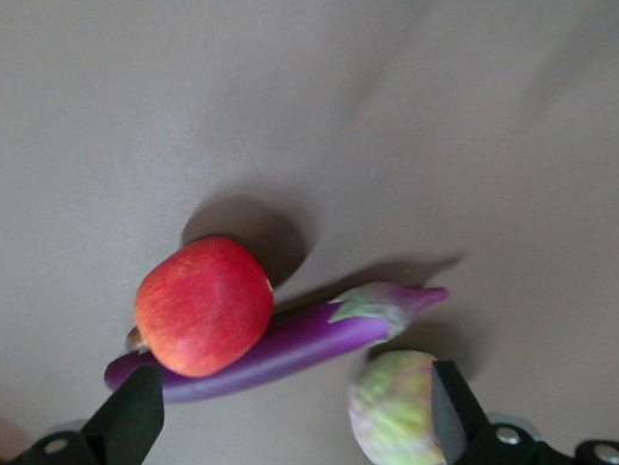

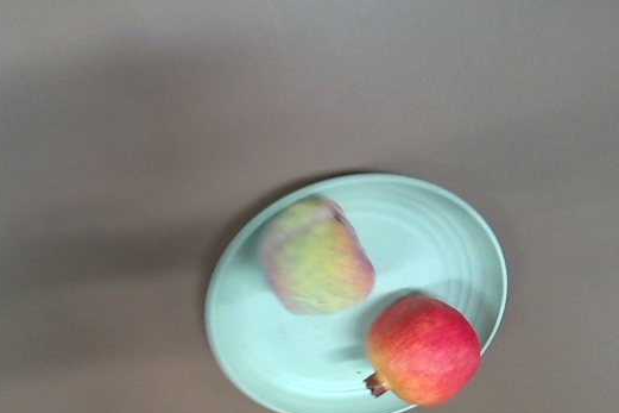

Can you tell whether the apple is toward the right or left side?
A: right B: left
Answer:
A
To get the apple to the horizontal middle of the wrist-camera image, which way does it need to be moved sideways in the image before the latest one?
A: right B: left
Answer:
A
